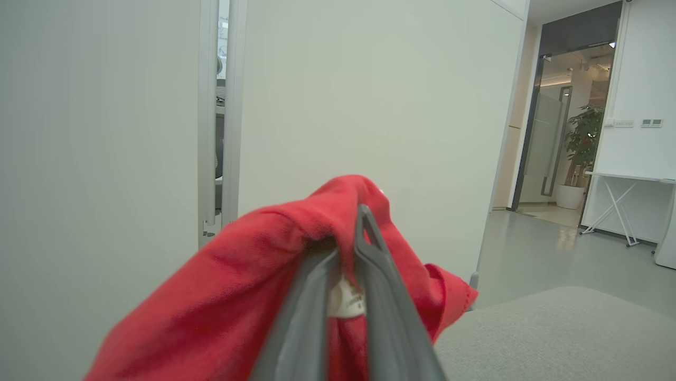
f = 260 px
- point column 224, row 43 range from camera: 53 cm
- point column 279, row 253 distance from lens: 8 cm
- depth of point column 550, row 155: 382 cm
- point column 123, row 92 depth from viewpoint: 47 cm
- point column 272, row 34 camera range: 56 cm
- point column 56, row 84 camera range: 43 cm
